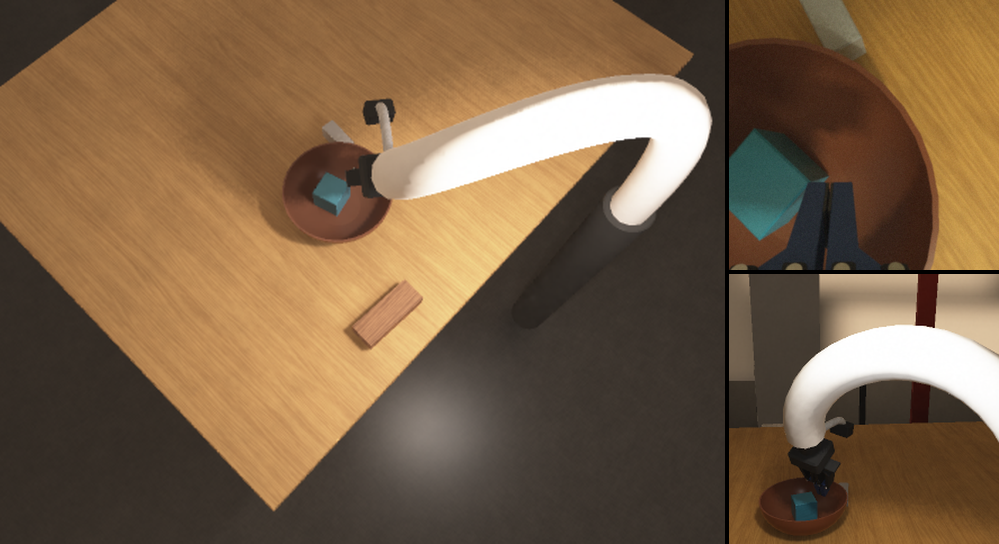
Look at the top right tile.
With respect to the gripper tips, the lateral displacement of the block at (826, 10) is 0.006 m to the left.
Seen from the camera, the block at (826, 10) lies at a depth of 0.179 m.
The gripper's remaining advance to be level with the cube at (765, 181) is 0.035 m.
